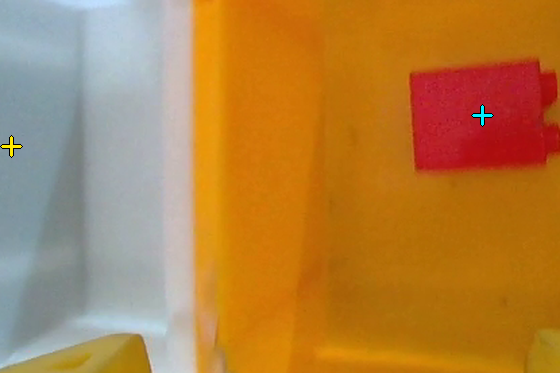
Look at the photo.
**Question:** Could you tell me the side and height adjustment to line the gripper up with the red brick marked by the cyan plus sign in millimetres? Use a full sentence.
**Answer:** Move the gripper 44 mm to the right and 15 mm up.

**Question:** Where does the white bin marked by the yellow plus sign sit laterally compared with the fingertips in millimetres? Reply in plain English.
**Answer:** 129 mm to the left to line up with the white bin marked by the yellow plus sign.

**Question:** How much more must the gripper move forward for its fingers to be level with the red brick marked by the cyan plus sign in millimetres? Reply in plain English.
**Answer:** The red brick marked by the cyan plus sign: 80 mm.

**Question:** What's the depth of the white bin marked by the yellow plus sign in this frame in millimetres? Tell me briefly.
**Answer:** Somewhere near 212 mm.

